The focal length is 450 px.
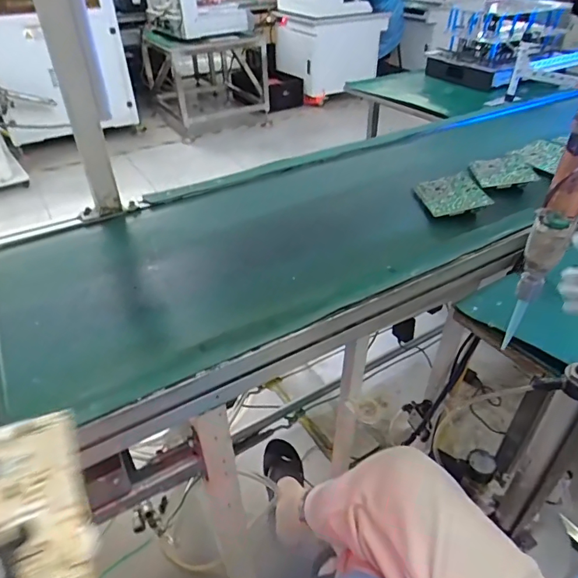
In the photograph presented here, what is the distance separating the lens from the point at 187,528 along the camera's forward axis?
41.66 inches

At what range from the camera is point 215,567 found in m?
1.04

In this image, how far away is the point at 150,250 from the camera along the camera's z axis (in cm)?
71.8

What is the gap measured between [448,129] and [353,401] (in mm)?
780

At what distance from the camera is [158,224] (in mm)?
776

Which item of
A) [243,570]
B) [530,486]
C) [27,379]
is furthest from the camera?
[243,570]

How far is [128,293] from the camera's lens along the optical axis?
0.63 metres

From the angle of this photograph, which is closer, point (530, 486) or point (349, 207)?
point (530, 486)

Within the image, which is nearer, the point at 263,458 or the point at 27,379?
the point at 27,379

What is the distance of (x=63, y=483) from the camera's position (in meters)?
0.31

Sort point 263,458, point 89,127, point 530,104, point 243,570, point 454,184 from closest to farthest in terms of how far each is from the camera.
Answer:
1. point 89,127
2. point 454,184
3. point 243,570
4. point 263,458
5. point 530,104

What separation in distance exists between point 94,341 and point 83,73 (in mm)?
399

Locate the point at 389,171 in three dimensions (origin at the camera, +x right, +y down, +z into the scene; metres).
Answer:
(0.224, -0.264, 1.001)

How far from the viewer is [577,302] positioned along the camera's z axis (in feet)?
1.63

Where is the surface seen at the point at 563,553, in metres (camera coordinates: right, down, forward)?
(0.644, 0.621, 1.054)

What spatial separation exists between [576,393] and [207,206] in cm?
62.8

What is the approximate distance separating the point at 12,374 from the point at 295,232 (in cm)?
45.2

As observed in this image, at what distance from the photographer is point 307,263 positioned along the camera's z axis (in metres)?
0.67

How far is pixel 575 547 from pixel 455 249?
0.86 metres

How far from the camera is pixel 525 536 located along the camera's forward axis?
66.5cm

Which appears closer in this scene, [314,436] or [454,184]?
[454,184]

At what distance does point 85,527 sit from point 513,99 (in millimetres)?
1475

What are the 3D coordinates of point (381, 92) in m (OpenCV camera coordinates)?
(0.336, -0.716, 1.633)
